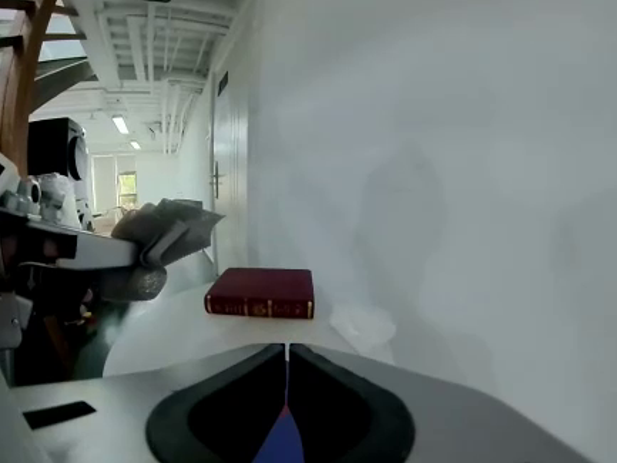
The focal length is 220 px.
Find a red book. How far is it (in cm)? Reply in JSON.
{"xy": [248, 292], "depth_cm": 44.0}
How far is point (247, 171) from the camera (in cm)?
115.7
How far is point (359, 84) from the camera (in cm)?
47.0
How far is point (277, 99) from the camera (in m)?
0.826
